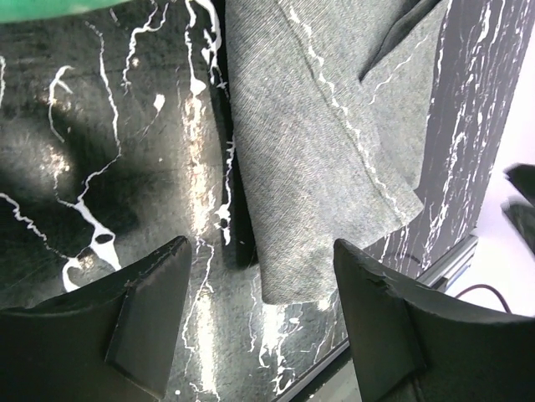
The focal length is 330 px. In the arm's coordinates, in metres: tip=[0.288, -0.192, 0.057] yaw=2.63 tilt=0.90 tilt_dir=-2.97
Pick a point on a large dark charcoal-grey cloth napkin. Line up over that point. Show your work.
Large dark charcoal-grey cloth napkin: at (331, 75)
Where the gripper would land: (204, 217)
Gap right in the image ≈ 0.078 m
Gap up in the image ≈ 0.075 m
Image right, in the arm's axes = (cos(yaw), sin(yaw)) = (cos(2.63), sin(2.63)) = (-0.872, 0.490)
Image up, in the arm's axes = (-sin(yaw), cos(yaw)) = (-0.490, -0.872)
Move = gap right × image right + gap up × image up = 0.078 × (-0.872, 0.490) + 0.075 × (-0.490, -0.872) = (-0.105, -0.027) m
New position = tip + move = (0.288, -0.192) + (-0.105, -0.027) = (0.183, -0.219) m
Length of the move = √((-0.105)² + (-0.027)²) = 0.108 m
Lined up already (within 0.02 m)? 0.108 ≥ 0.02, so no
